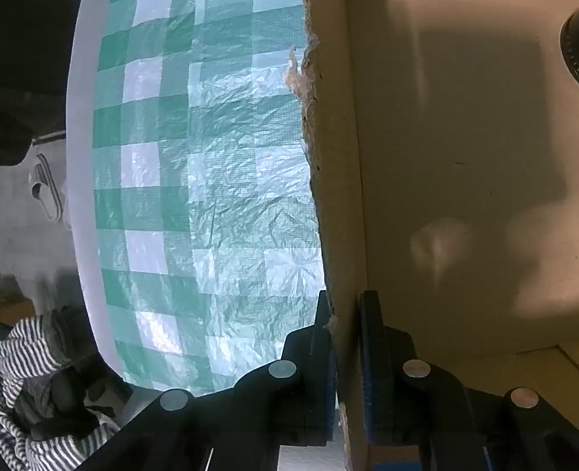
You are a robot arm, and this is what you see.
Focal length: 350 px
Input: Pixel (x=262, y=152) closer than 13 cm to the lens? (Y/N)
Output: N.
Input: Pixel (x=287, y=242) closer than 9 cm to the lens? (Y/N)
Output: N.
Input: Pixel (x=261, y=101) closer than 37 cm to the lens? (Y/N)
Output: Y.
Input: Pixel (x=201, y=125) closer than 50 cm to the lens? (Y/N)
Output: Y.
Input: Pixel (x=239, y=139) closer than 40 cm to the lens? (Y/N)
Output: Y.
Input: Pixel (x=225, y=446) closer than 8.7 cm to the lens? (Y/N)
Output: Y.
